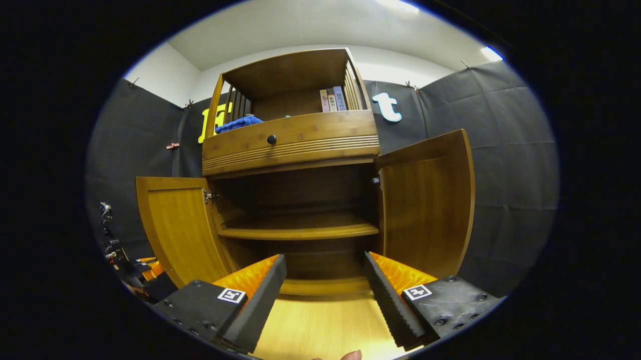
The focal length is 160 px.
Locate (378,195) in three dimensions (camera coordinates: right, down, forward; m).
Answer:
(0.153, 0.034, 0.408)

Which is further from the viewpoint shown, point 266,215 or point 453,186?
point 266,215

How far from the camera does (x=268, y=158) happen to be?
16.53 inches

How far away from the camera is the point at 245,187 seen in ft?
2.422

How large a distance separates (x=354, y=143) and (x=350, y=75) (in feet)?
1.340

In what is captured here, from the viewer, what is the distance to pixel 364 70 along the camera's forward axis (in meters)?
0.954

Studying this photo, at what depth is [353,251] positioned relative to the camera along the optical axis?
2.641 ft

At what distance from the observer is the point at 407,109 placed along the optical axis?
945mm

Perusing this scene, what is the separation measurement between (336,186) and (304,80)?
660 millimetres

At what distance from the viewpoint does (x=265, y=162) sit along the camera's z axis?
42.0 centimetres

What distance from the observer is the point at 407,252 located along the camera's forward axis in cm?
27.1

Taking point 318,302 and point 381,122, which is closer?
point 318,302

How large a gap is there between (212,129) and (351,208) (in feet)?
2.420

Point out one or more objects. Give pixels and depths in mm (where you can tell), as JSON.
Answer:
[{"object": "shoe cabinet", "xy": [293, 140], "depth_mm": 416}, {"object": "wooden floor", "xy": [320, 325]}]

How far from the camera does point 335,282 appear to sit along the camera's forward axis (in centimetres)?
53.5

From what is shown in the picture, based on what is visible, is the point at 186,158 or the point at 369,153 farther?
the point at 186,158

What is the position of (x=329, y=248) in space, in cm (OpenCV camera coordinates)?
(4.2, 39.7, 80.6)

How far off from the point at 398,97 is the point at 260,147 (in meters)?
1.108
